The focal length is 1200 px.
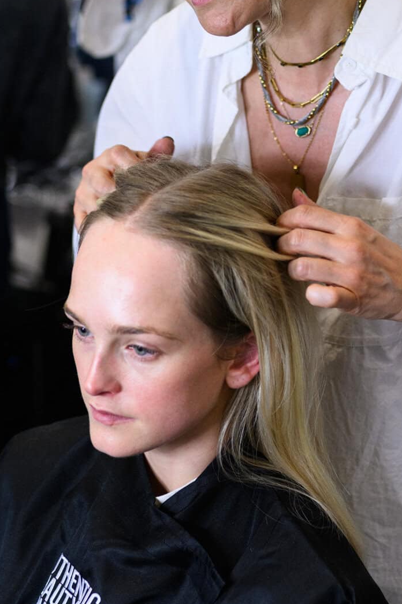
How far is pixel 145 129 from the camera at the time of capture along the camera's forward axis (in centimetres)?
134

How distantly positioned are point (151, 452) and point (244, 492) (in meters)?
0.11

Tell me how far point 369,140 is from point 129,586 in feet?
1.57

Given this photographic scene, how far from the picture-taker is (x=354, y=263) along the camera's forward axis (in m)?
0.97

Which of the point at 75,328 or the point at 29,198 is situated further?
the point at 29,198

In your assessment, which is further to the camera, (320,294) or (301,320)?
(301,320)

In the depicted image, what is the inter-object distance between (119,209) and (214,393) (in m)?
0.19

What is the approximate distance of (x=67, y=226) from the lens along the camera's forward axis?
9.16 feet

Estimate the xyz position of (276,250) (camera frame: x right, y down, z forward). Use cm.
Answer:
(7, -5, 110)

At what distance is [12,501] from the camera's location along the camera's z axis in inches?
47.8

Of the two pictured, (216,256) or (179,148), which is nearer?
(216,256)

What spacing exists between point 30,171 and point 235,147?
1.70m

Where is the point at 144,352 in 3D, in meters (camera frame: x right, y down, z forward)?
(-0.05, 0.05, 1.09)

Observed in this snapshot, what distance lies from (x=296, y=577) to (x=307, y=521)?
7 cm

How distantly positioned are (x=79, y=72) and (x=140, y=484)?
7.59 feet

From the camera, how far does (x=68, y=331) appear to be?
231 centimetres

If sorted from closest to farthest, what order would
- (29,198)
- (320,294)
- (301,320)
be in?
(320,294), (301,320), (29,198)

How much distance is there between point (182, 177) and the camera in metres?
1.13

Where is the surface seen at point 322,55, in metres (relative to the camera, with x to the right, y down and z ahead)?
(0.12, -0.24, 1.20)

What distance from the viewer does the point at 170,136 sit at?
130cm

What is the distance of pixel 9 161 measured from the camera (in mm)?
2550

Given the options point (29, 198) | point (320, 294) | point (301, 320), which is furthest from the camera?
point (29, 198)

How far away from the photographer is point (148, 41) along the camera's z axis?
1.34 metres
